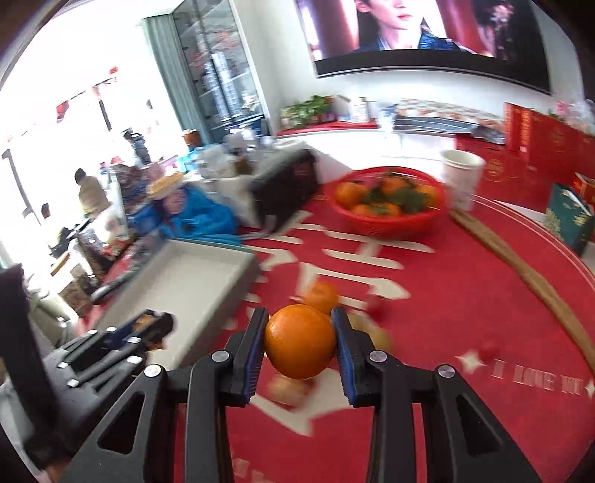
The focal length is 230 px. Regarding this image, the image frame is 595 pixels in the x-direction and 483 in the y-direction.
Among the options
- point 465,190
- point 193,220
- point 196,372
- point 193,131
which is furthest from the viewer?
point 193,131

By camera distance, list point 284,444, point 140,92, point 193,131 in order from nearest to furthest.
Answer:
1. point 284,444
2. point 193,131
3. point 140,92

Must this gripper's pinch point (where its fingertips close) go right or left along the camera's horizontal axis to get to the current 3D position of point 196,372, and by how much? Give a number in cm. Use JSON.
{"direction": "left", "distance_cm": 3.6}

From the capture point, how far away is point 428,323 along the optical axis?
0.186m

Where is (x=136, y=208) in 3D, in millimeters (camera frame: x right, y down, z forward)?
(-306, -86, 345)

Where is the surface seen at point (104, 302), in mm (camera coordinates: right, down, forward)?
(-401, 100, 337)

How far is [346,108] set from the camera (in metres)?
1.513

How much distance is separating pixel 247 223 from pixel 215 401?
0.342 meters

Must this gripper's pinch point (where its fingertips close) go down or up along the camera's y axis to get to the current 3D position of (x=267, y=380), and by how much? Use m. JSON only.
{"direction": "down", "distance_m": 0.078}

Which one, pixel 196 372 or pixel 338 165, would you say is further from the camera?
pixel 338 165

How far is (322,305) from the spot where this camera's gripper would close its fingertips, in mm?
80

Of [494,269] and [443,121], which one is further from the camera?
[443,121]

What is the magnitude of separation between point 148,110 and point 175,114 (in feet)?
4.706

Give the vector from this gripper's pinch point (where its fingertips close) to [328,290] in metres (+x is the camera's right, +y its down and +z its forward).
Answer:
(0.026, -0.003, 0.083)

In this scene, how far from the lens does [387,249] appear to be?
27.3 cm

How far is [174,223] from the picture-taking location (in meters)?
0.378

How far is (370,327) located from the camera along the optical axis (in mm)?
194

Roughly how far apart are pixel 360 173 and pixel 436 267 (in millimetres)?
198

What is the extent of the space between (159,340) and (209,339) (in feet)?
0.240

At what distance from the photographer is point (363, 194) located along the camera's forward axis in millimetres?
296

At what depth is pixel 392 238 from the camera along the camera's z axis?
0.275m

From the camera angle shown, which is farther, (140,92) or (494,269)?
(140,92)

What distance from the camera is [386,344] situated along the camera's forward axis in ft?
0.544

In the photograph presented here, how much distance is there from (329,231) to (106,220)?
24.71 inches

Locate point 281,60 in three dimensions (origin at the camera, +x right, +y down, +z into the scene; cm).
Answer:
(-16.2, -174.0, 150.7)

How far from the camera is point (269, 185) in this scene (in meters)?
0.316

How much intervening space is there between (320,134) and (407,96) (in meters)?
0.758
